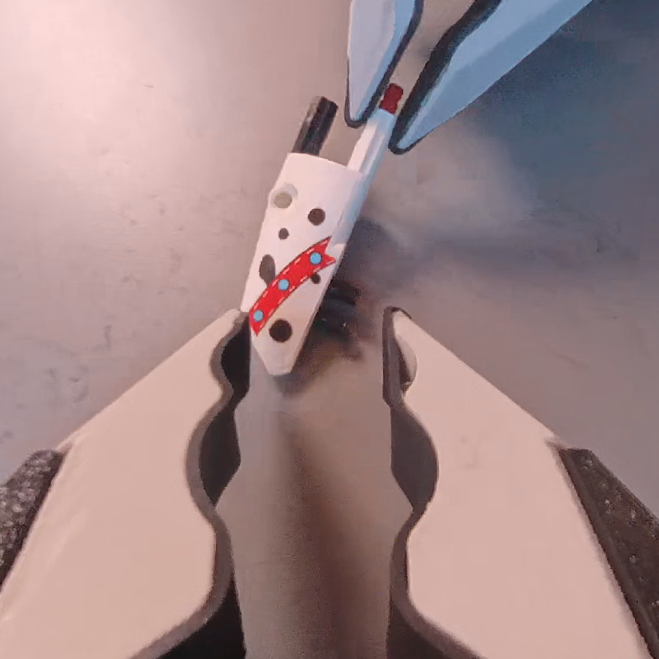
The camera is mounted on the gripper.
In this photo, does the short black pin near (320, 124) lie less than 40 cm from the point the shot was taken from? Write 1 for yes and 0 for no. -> 1
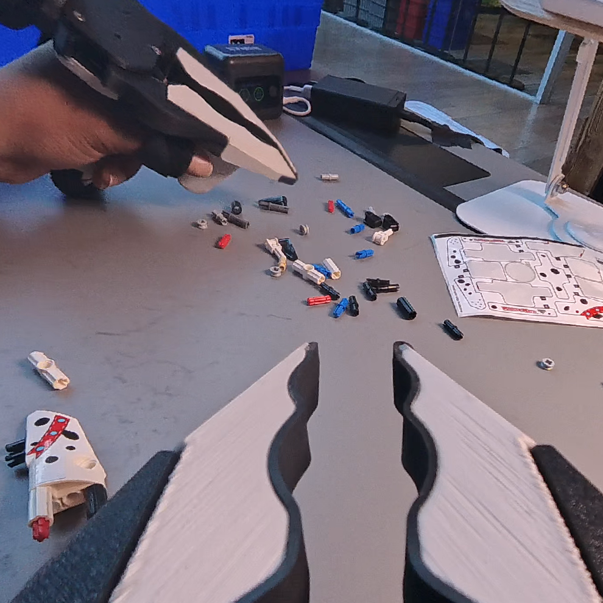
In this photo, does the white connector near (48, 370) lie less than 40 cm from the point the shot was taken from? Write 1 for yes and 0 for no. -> 1
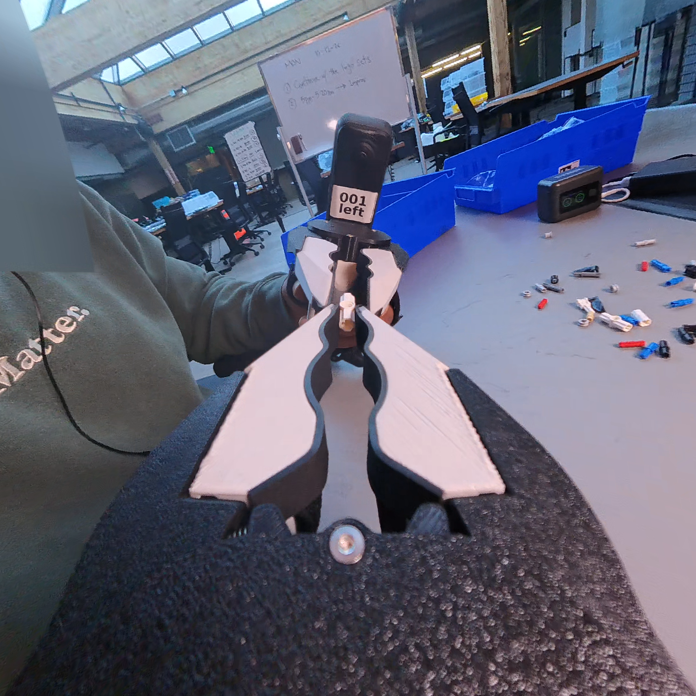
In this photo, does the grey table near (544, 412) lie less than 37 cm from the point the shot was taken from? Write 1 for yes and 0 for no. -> 1
